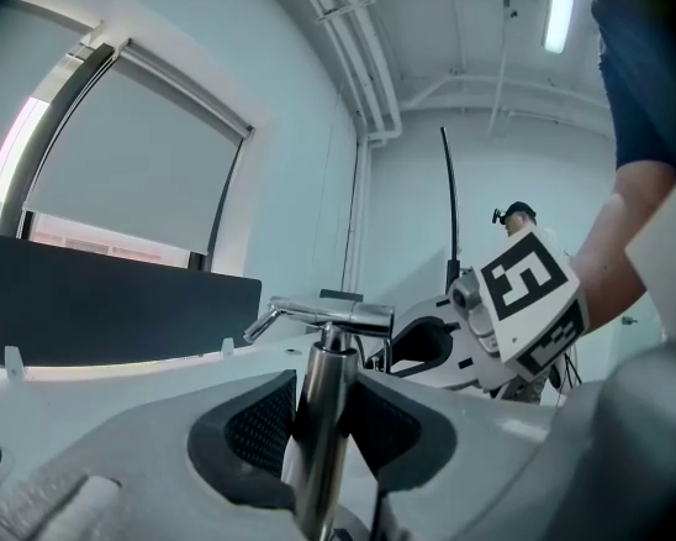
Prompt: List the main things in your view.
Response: Metal faucet-like object, gripper jaws, window blind, dark panel, pipes, ceiling light, marker cube, people

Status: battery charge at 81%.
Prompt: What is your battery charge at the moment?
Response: My battery charge is at 81%.

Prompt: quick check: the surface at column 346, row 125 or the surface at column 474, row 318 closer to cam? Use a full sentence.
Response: Of the surface at column 474, row 318 and the surface at column 346, row 125, the one nearer the lens is the surface at column 474, row 318.

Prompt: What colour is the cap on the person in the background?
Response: Black

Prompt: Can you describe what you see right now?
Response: My gripper is holding a shiny metal faucet-like object in a white room, with a window blind on the left and people handling another gripper with black-and-white markers on the right.

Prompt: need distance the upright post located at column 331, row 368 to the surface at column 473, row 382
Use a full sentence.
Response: A string stretched from the upright post located at column 331, row 368 to the surface at column 473, row 382 would measure 112 mm.

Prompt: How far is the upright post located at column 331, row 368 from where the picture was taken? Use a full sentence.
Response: Measured from the camera, the upright post located at column 331, row 368 is 76 mm away.

